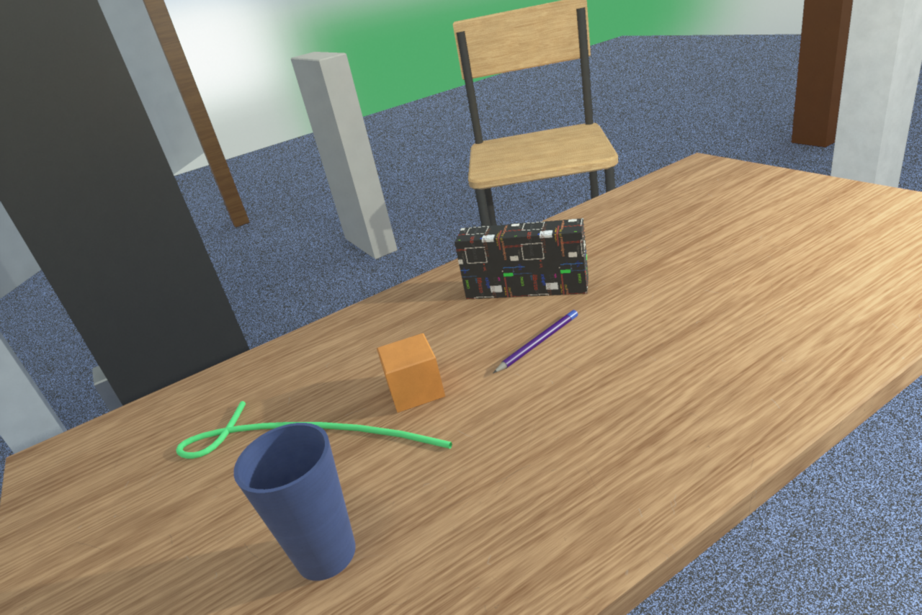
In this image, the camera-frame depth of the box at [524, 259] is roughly 76.4 cm.
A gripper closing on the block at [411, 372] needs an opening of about 5.4 cm.
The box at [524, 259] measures 9.5 cm across.
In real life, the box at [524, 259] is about 16.2 cm long.
